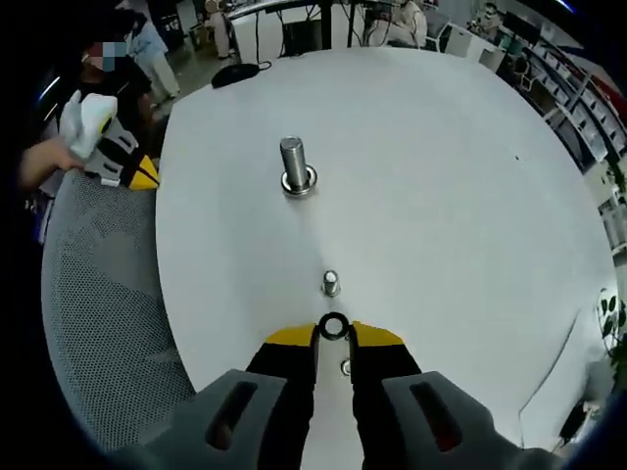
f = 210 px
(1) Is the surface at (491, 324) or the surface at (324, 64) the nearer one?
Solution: the surface at (491, 324)
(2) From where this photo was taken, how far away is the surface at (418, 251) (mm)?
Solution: 192 millimetres
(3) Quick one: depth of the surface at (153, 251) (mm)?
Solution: 205 millimetres
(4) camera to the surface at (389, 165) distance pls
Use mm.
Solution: 230 millimetres
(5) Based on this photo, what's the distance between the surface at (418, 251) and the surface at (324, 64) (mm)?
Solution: 443 millimetres
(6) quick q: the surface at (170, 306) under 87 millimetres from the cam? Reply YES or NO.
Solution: NO
